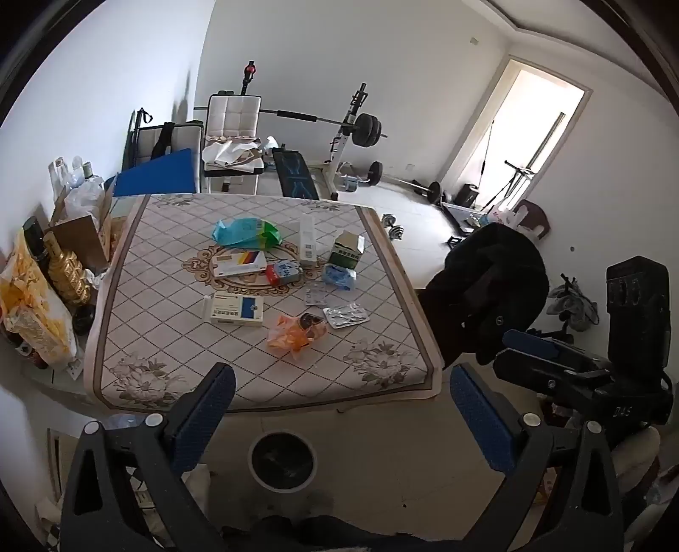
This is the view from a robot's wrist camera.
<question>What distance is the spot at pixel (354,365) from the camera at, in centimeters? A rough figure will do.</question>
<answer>Roughly 52 cm from the viewpoint.</answer>
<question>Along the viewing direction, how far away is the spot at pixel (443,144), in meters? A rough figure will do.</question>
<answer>The spot at pixel (443,144) sits about 2.72 m away.</answer>
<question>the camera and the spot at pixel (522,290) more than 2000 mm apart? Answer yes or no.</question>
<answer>No</answer>
